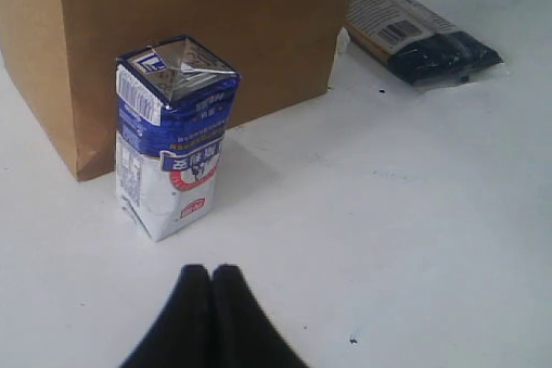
will need to grip the carton @ (171, 136), how wide is it
Reply in plain English.
Answer:
Just about 54 millimeters.
How long does the carton @ (171, 136) measure from end to end? Reply in plain English.
Answer:
Probably 108 millimeters.
What depth would a depth sensor at the camera report for the carton @ (171, 136)? Reply in plain English.
Answer:
The depth is 245 millimeters.
